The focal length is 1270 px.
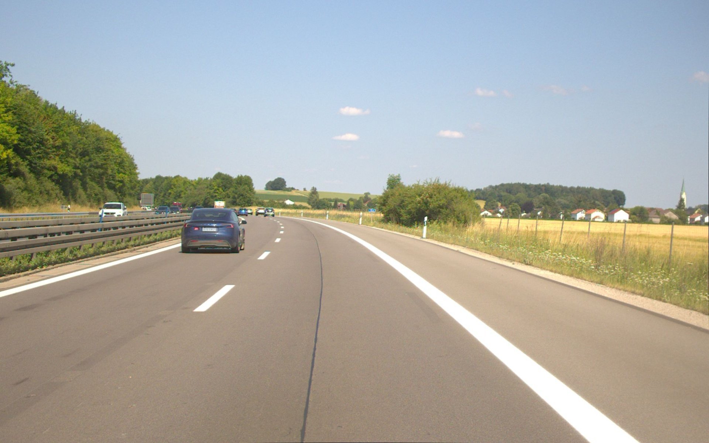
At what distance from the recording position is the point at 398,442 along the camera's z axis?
810 centimetres

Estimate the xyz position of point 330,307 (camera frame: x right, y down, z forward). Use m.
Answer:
(-0.31, 1.32, 18.56)

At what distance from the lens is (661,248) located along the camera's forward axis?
110 ft

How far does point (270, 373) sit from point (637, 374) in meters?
3.29

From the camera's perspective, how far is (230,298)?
66.0ft

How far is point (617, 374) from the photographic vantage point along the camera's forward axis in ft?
37.1

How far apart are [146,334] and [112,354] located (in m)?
1.98

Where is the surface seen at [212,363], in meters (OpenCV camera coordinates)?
(-1.32, 1.38, 12.02)

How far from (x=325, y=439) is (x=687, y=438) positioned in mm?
2372

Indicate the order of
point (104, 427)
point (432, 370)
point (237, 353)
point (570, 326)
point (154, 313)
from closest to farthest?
point (104, 427)
point (432, 370)
point (237, 353)
point (570, 326)
point (154, 313)

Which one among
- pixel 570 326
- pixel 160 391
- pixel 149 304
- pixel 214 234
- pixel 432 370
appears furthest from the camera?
pixel 214 234

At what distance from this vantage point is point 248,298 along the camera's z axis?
2007cm

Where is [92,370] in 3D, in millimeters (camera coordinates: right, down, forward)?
(-2357, 1382, 11490)

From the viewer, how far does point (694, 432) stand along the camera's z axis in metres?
8.56

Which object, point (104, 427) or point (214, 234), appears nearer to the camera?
point (104, 427)

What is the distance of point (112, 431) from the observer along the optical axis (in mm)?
8406

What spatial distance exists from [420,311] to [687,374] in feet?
22.2

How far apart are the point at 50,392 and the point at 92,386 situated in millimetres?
354

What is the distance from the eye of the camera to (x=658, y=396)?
33.0 feet

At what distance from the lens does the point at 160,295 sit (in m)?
20.8

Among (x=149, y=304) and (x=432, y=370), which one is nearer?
(x=432, y=370)

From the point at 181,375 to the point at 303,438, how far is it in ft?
10.5

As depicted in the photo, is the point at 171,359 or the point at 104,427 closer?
the point at 104,427
